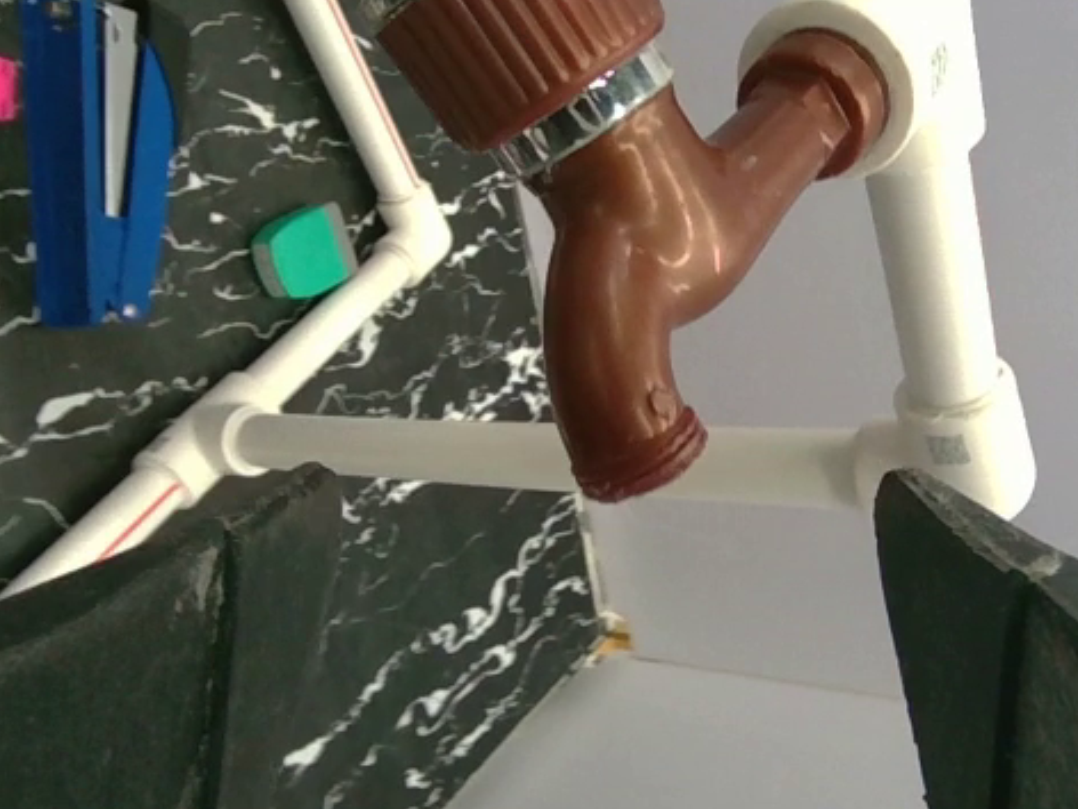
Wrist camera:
Compared with the brown faucet, which side is the green eraser on in the image, left or right?
Answer: left
With the gripper fingers opening to 1 in, is the green eraser too wide to fit between them?
Answer: yes
Is the brown faucet closer to the camera or farther from it than the green eraser?
Answer: closer
